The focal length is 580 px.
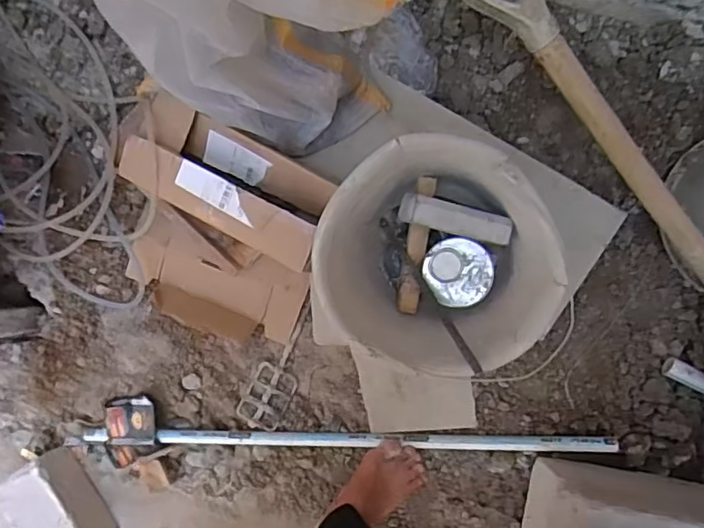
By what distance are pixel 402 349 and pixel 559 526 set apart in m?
0.317

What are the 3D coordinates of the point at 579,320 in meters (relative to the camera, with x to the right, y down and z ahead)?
(0.354, 0.088, 0.907)

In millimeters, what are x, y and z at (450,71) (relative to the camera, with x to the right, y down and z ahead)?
(156, -304, 925)

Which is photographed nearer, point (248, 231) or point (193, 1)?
point (193, 1)

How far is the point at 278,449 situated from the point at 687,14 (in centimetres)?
92.9

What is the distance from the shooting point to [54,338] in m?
1.043

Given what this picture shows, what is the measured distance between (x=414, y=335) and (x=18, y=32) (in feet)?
2.678

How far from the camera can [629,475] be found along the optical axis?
3.194 ft

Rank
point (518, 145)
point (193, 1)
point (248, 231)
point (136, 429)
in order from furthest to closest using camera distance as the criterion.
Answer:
1. point (136, 429)
2. point (518, 145)
3. point (248, 231)
4. point (193, 1)

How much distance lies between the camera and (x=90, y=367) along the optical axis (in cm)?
103.4

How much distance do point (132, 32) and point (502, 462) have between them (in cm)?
79.8

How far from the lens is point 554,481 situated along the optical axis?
82.9 centimetres

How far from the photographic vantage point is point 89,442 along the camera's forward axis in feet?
3.527

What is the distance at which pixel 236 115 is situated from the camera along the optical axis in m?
0.799

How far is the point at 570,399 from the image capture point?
0.905 metres

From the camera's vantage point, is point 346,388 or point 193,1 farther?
point 346,388

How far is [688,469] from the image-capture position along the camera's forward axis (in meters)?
0.906

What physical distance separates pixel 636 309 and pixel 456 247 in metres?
0.329

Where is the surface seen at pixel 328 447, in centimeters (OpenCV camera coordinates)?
(-4.0, 31.3, 99.4)

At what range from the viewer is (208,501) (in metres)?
1.046

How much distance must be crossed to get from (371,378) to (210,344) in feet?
0.935

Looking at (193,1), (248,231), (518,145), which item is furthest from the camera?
(518,145)

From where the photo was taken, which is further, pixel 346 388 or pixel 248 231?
pixel 346 388
